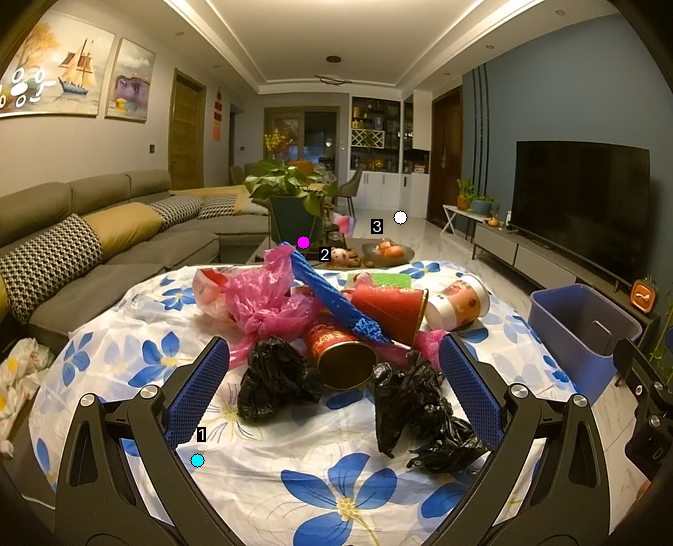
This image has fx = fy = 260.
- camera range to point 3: 167.7 inches
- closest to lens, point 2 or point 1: point 1
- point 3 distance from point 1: 174.0 inches
